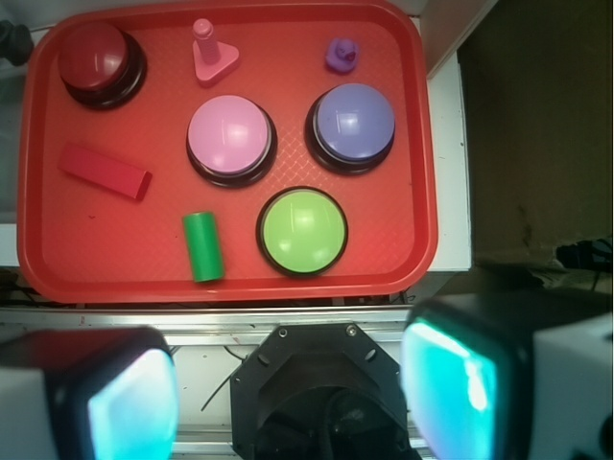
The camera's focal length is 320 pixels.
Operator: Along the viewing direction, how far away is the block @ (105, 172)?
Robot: 0.293 meters
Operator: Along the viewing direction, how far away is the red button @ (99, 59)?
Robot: 0.280 meters
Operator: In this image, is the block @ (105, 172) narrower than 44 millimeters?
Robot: yes
